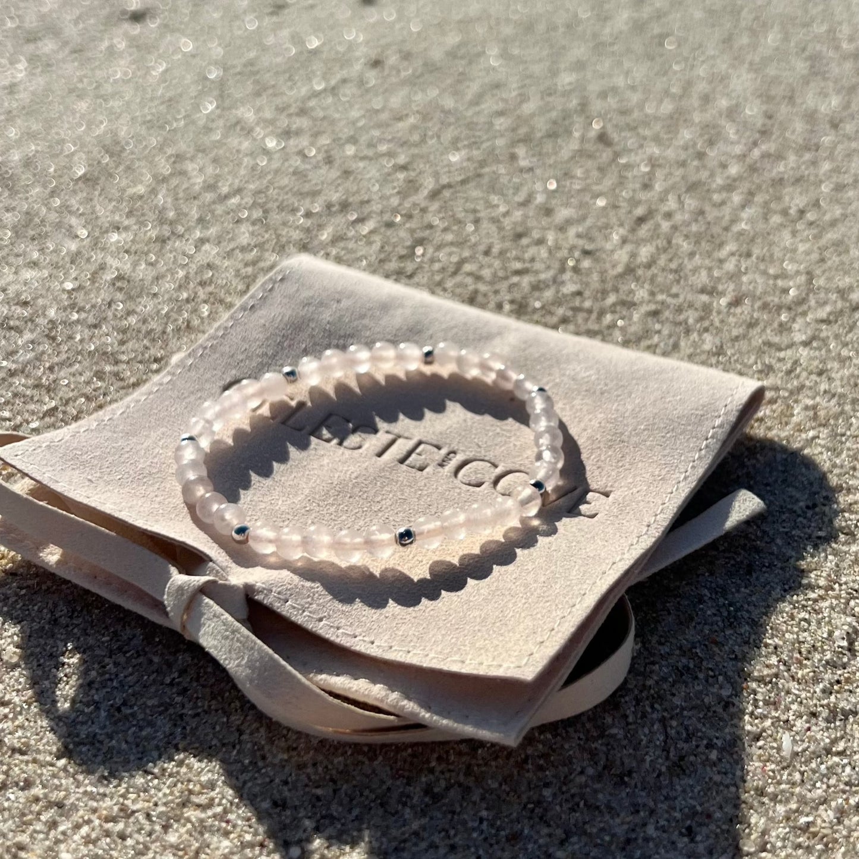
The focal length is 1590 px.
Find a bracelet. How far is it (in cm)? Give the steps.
Location: (377, 534)
Endpoints: (178, 472), (559, 438)
Size in the image = √((559 - 178)² + (472 - 438)²) = 383 px
True size ≈ 6.2 cm
Distance from the camera = focal length · true size / size in the image = 1590 · 6.2 / 383 = 25.7 cm
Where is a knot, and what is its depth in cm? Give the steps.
Location: (208, 588)
Endpoints: (164, 600), (244, 597)
Size in the image = √((244 - 164)² + (600 - 597)²) = 80 px
True size ≈ 1.2 cm
Distance from the camera = focal length · true size / size in the image = 1590 · 1.2 / 80 = 23.9 cm
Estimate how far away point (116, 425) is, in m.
0.265
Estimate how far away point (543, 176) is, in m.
0.363
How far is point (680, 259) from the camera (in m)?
0.335
